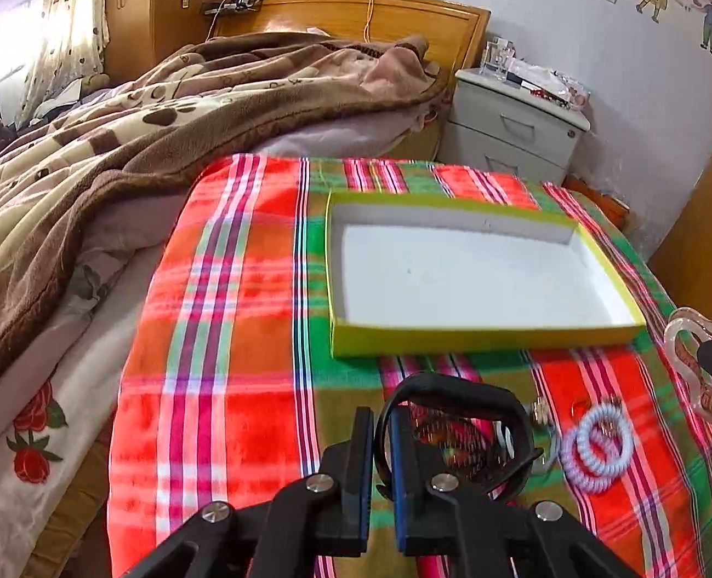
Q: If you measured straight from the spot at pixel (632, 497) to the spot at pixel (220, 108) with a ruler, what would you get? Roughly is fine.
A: around 68 cm
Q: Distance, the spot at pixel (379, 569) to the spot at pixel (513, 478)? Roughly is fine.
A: around 8 cm
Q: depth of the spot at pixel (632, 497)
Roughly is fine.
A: around 14 cm
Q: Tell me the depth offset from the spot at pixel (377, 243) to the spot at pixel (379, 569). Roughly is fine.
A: around -17 cm
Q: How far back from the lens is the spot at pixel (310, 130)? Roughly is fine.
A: around 53 cm
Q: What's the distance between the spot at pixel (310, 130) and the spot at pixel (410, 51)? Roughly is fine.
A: around 53 cm
